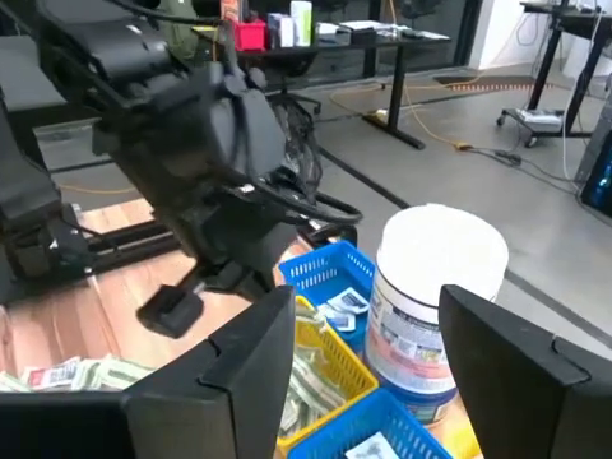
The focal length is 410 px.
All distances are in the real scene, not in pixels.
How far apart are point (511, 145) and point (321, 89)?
6.125 feet

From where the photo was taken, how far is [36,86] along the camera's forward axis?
2.772 feet

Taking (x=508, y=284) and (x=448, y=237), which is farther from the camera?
(x=508, y=284)

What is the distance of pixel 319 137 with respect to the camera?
3212 mm

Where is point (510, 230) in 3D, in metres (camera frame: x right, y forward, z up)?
(1.151, 2.236, -0.004)

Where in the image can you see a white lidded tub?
[431, 304]

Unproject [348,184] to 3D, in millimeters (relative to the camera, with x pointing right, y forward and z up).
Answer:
(275, 2604, 287)

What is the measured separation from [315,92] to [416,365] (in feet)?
12.890

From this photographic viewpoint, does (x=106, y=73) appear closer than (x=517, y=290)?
Yes

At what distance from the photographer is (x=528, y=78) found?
483.9 centimetres

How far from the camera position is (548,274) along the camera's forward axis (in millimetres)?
1923

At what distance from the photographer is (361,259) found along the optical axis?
570mm

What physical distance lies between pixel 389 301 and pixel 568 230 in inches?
93.80

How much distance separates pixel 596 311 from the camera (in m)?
1.727

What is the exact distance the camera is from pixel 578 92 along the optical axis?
300.6 centimetres

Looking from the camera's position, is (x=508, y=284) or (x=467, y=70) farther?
(x=467, y=70)

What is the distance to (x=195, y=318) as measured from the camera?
31.9 cm

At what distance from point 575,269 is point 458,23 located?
3.855 metres
